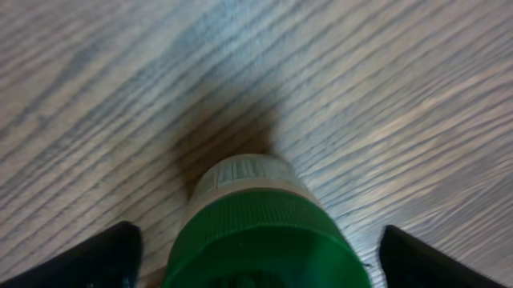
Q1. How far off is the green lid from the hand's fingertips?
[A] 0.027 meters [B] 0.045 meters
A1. [A]

